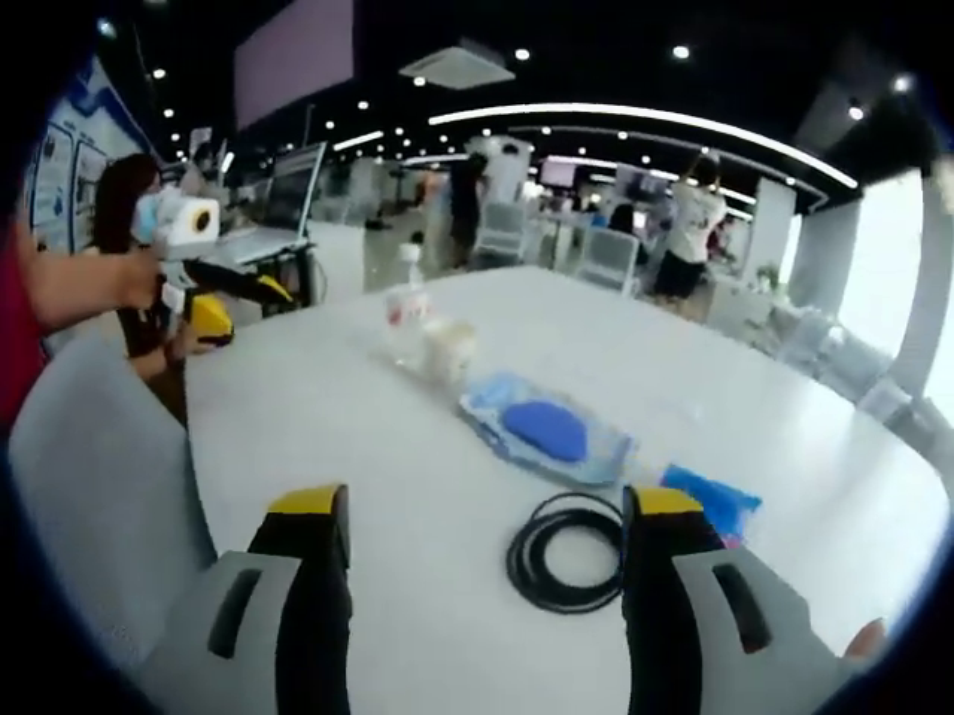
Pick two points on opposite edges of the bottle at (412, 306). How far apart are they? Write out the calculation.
Actual size ≈ 6.2 cm
Edges: (386, 306), (430, 306)
Size in the image = 430 - 386 = 44 px
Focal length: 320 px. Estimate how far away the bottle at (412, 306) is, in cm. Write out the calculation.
Depth = focal length · actual size / size in the image = 320 · 6.2 / 44 = 45.1 cm
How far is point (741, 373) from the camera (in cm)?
57.5
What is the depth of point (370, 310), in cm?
65.7
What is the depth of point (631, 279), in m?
2.347
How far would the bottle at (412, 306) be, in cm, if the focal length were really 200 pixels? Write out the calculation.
Depth = focal length · actual size / size in the image = 200 · 6.2 / 44 = 28.2 cm
